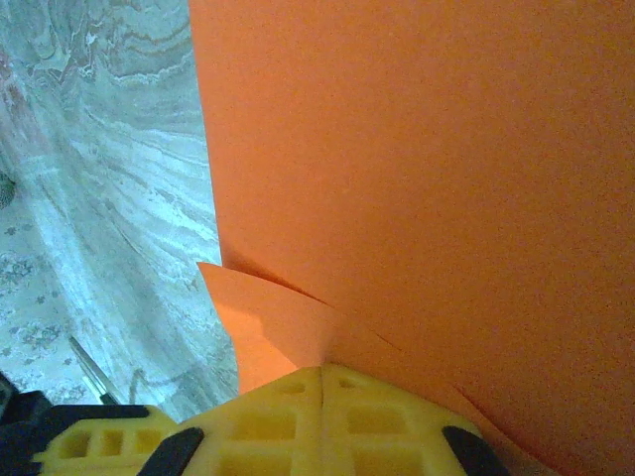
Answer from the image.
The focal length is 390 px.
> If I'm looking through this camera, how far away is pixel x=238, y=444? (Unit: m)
0.060 meters.
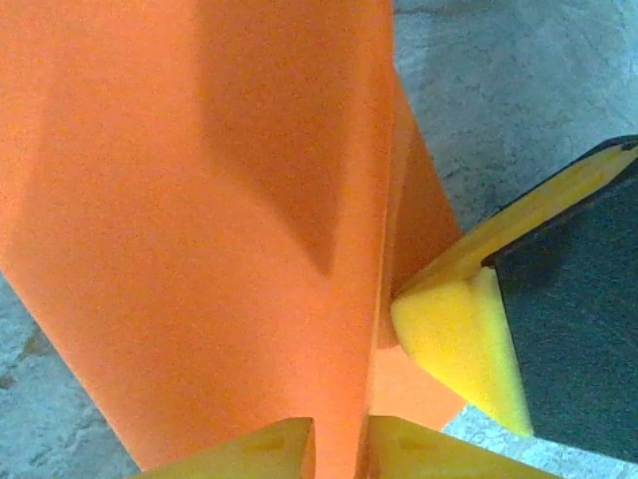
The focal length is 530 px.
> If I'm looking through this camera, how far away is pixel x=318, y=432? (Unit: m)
0.122 meters.
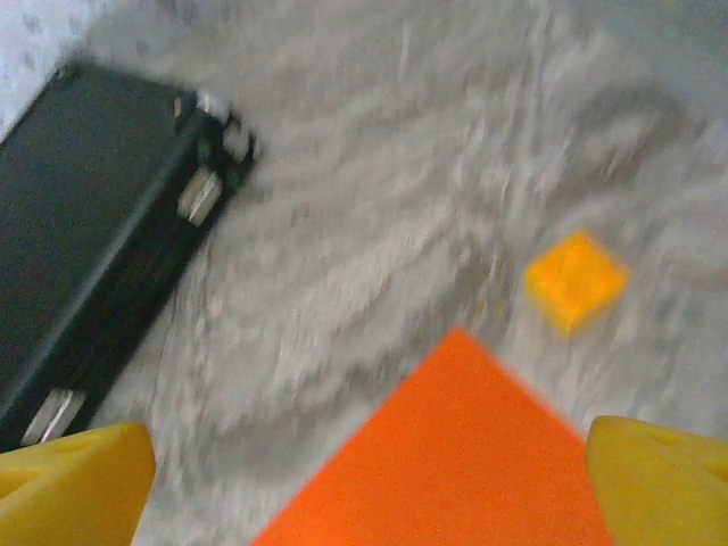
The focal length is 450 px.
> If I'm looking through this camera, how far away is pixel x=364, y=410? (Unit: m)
0.248 meters.
